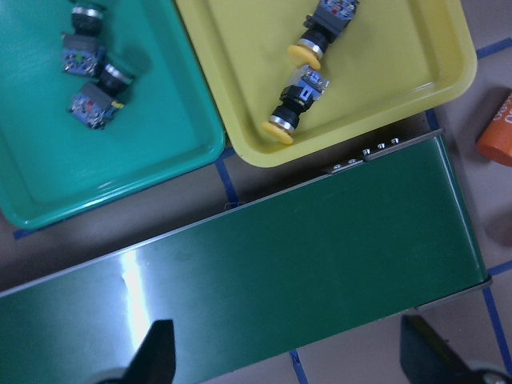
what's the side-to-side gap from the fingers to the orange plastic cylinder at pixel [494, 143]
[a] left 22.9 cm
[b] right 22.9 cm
b

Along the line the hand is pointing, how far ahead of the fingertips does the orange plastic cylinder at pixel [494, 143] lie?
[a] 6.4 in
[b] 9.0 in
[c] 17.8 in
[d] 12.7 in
b

